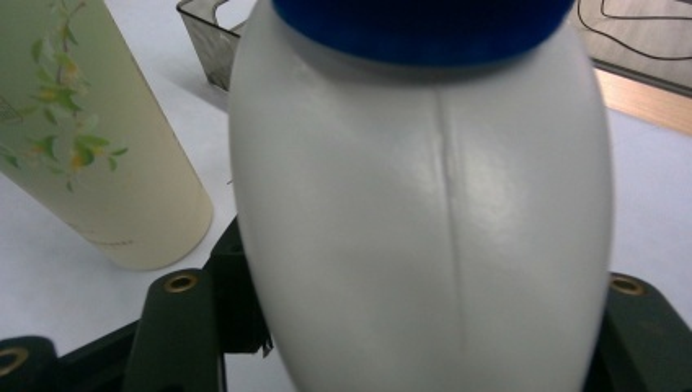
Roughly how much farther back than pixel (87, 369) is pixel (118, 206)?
about 12.4 cm
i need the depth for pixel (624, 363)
about 5.4 cm
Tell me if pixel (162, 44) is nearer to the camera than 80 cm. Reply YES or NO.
YES
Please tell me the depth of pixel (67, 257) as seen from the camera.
about 25.0 cm
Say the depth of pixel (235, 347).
about 7.5 cm
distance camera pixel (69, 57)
about 13.3 cm
